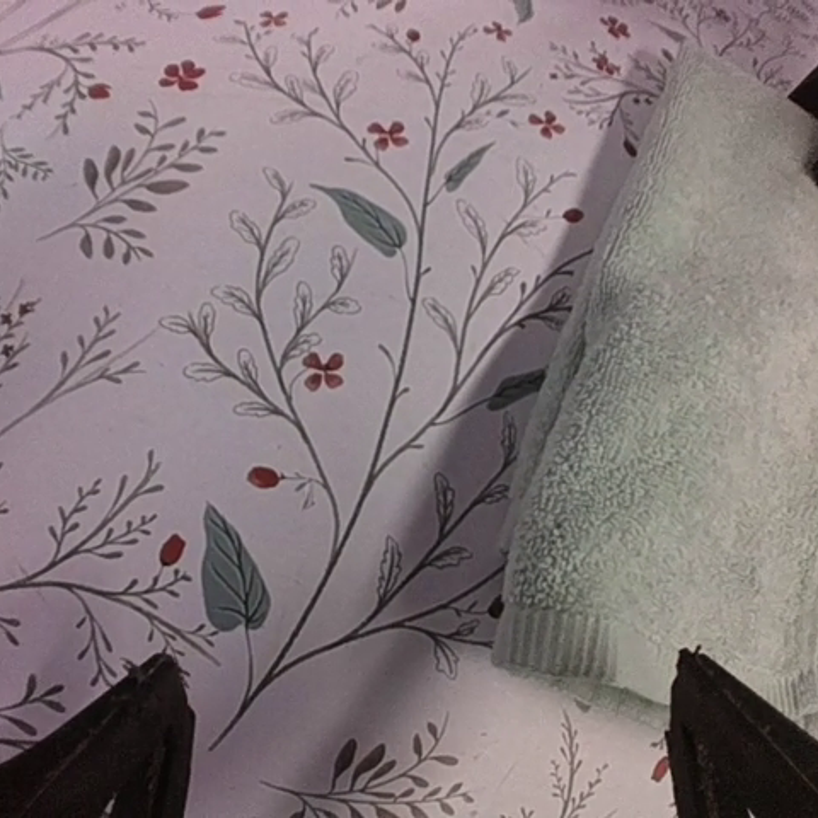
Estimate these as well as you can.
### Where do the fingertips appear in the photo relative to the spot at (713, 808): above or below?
Above

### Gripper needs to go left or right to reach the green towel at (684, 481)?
Right

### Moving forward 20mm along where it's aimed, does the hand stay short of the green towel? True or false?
True

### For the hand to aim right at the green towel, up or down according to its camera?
Up

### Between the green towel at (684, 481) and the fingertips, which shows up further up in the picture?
The green towel at (684, 481)

